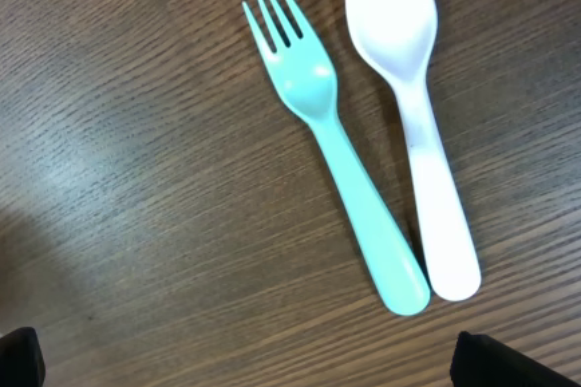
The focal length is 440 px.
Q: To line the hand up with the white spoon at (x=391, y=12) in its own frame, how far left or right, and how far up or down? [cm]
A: right by 5.1 cm, up by 6.4 cm
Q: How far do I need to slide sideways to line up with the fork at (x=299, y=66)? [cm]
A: right by 1.6 cm
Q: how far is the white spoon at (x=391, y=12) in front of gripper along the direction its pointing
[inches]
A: about 4.3 in
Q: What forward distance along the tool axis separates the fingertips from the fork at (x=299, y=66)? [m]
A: about 0.113 m
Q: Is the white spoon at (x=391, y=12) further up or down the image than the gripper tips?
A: up
